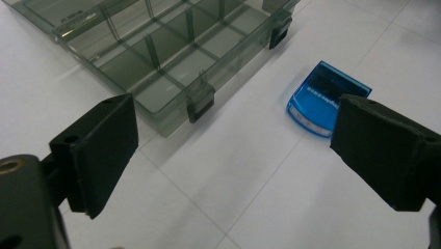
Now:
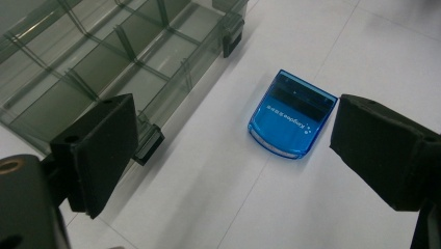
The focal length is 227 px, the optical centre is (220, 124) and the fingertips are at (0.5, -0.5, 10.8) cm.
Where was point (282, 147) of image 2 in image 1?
[319, 123]
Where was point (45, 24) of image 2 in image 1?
[127, 2]
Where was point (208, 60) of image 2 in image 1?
[255, 50]
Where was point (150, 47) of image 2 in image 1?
[205, 34]
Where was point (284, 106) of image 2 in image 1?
[323, 90]
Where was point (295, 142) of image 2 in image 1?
[331, 121]
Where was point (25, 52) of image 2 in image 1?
[108, 23]
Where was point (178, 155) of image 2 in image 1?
[224, 120]
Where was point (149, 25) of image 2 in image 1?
[206, 17]
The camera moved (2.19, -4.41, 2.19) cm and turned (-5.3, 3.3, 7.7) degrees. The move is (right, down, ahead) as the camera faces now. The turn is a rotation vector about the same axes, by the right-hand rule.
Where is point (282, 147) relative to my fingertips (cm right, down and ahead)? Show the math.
Match in image 1: (319, 123)
Lens distortion: small
Without the rotation = (319, 123) rotated by (5.3, -3.3, -7.7) degrees = (302, 90)
Shift in y = 90 - 147 = -57 px
Pixels from centre = 90 - 124 = -34 px
Depth = (focal length * move down - pixels from centre * move ahead) / shift = (227 * (-4.41) - (-34) * 2.19) / (-57) = (-1001.07 - (-74.46)) / (-57) = -926.61 / (-57) = 16.3 cm
Right of the camera = (x - centre x) * depth / focal length = (282 - 220) * 16.3 / 227 = 4.5 cm
Down from the camera = (y - centre y) * depth / focal length = (147 - 124) * 16.3 / 227 = 1.7 cm
From the fingertips = (right, down, depth) - fingertips = (4.5, 1.7, 16.3) - (0.5, -0.5, 10.8) = (4.0, 2.2, 5.5) cm
Would the fingertips close on that exact spot? no
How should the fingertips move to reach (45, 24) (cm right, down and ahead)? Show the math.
Match in image 1: (127, 2)
Lens distortion: small
Without the rotation = (127, 2) rotated by (5.3, -3.3, -7.7) degrees = (87, -15)
Shift in x = 87 - 45 = 42 px
Pixels from centre = 87 - 220 = -133 px
Depth = (focal length * move right - pixels from centre * move ahead) / shift = (227 * 2.19 - (-133) * 2.19) / 42 = (497.13 - (-291.27)) / 42 = 788.4 / 42 = 18.8 cm
Right of the camera ~ -14.7 cm
Down from the camera ~ -8.4 cm
From the fingertips = (right, down, depth) - fingertips = (-14.7, -8.4, 18.8) - (0.5, -0.5, 10.8) = (-15.2, -7.9, 8.0) cm
Would the fingertips close on that exact spot? no
